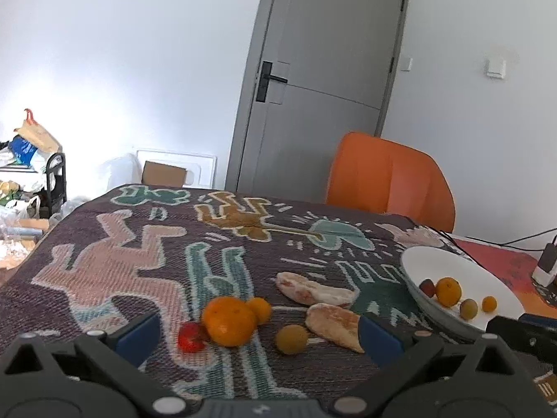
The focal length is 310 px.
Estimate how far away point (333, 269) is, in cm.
37.5
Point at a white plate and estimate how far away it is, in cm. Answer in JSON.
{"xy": [422, 263], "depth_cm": 39.5}
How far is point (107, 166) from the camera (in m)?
1.431
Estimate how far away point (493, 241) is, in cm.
91.8
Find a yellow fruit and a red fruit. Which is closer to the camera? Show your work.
Yellow fruit: pixel (447, 289), depth ≈ 33.0 cm
Red fruit: pixel (191, 334), depth ≈ 22.1 cm
Comparison: 22.1 < 33.0
Closer to the camera: red fruit
